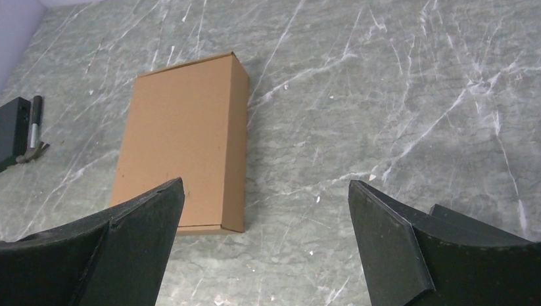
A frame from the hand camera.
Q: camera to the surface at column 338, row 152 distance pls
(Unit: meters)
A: about 0.39 meters
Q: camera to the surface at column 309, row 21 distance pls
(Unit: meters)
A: about 0.49 meters
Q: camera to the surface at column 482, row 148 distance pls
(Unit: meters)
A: about 0.33 meters
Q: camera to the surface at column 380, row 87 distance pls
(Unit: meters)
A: about 0.40 meters
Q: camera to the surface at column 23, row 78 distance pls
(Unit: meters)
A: about 0.72 meters
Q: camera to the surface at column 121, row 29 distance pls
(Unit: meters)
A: about 0.66 meters
